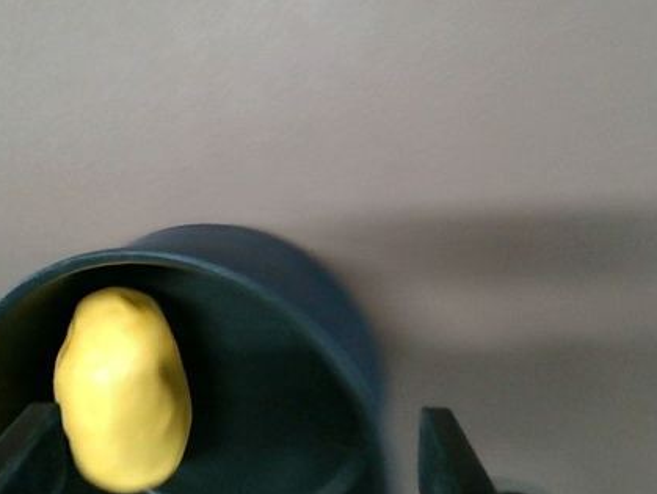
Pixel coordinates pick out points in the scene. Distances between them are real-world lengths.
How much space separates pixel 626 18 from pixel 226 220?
0.20 metres

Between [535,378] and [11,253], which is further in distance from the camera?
[11,253]

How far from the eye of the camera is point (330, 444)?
29.5 centimetres

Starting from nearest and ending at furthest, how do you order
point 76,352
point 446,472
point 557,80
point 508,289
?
point 446,472, point 76,352, point 557,80, point 508,289

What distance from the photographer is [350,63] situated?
27.1 centimetres

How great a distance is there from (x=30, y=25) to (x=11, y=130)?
0.05m

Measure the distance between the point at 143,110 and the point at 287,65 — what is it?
2.94 inches

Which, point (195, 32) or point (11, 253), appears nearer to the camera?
point (195, 32)

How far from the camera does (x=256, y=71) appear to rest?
277 mm

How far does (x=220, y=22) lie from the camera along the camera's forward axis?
0.27 m

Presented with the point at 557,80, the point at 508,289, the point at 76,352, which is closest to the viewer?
the point at 76,352

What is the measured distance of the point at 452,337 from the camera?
0.29 metres

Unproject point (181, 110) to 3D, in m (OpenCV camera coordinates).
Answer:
(-0.071, -0.066, 0.285)

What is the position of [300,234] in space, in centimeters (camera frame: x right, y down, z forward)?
(-1.4, -0.6, 29.0)

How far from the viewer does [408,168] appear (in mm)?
277

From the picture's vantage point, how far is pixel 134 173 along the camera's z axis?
11.58 inches

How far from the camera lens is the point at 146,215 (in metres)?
0.30

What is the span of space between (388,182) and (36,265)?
0.19 m

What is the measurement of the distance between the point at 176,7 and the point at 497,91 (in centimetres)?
15.3

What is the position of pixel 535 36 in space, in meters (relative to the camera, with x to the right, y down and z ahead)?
(0.089, -0.090, 0.260)

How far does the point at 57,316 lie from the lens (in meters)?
0.26

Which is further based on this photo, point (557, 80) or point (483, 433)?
point (483, 433)

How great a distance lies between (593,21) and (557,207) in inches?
3.17
